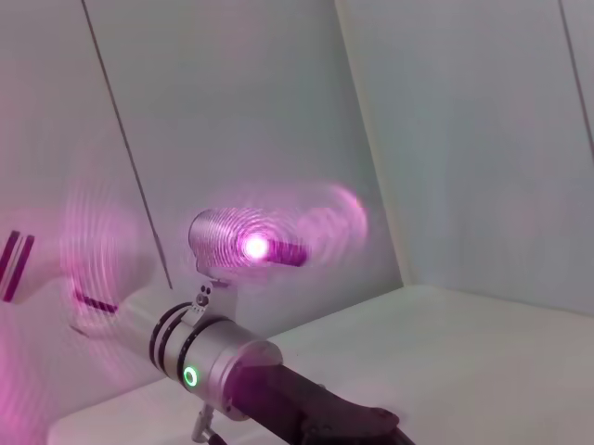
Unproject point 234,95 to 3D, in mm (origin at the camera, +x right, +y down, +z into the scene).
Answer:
(-100, -187, 812)

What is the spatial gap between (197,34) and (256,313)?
0.415m

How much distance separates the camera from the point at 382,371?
64.4 cm

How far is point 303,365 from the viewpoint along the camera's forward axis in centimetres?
71.3

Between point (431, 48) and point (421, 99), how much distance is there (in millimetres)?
72

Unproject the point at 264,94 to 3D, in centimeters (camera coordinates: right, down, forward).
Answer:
(-5.8, -19.2, 83.1)

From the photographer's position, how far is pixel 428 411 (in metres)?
0.535

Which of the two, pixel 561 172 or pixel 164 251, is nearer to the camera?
pixel 561 172

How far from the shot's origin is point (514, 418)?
48.9 centimetres

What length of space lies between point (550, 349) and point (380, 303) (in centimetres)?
32.0

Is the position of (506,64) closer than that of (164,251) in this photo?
Yes

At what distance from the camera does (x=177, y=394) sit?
716mm

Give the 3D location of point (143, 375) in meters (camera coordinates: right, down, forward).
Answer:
(-0.222, 0.211, 0.784)

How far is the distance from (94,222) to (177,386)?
0.798ft

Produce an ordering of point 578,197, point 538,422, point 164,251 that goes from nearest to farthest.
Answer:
point 538,422 < point 578,197 < point 164,251

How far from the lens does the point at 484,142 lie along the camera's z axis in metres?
0.709

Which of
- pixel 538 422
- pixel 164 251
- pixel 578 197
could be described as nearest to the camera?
pixel 538 422

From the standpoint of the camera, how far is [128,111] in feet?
2.472

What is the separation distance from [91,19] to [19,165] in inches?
8.15

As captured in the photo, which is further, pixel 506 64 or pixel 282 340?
pixel 282 340

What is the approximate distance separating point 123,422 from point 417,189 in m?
0.513

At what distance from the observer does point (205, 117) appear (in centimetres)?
79.7

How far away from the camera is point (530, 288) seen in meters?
0.731
